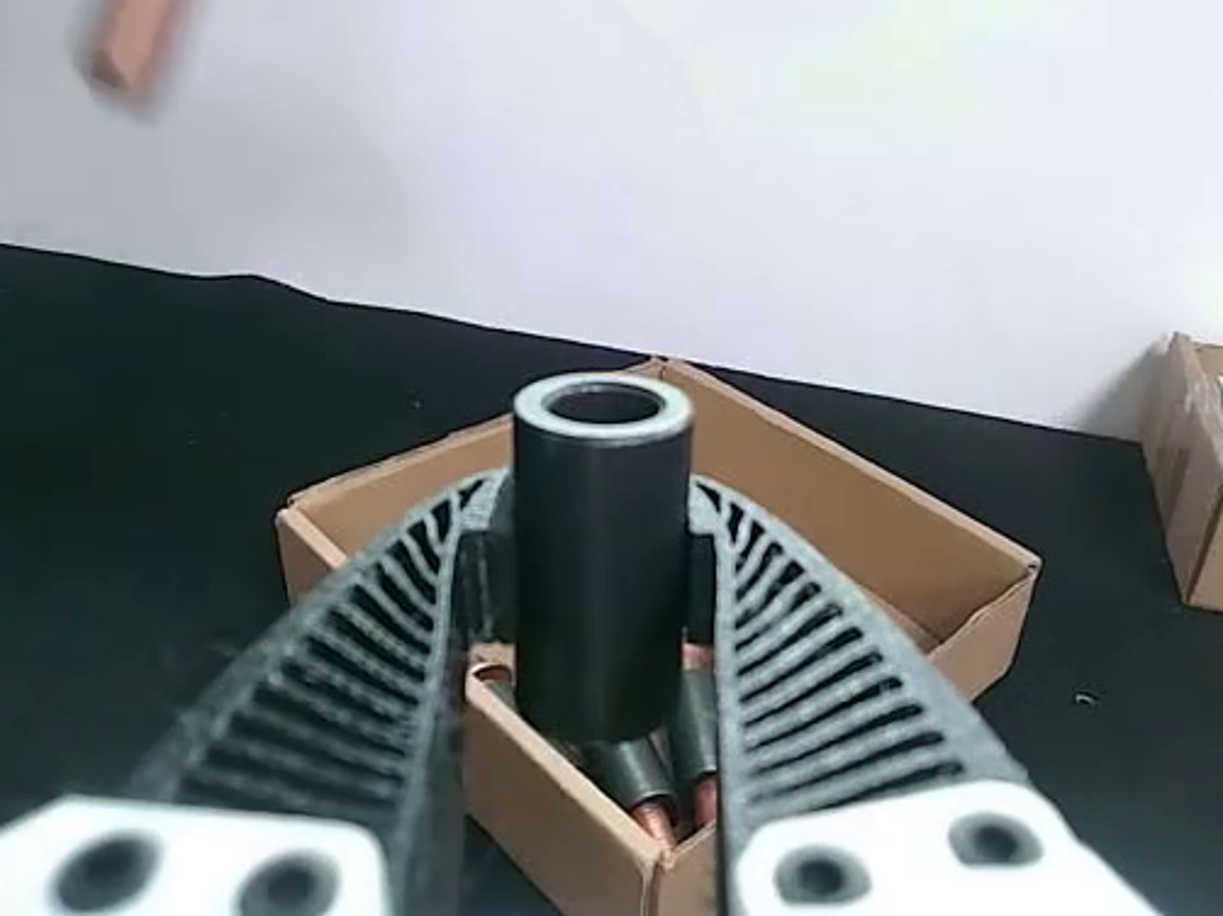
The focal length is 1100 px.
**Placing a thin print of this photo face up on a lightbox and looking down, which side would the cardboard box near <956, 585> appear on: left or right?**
right

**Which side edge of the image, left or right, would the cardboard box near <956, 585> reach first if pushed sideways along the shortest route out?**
right

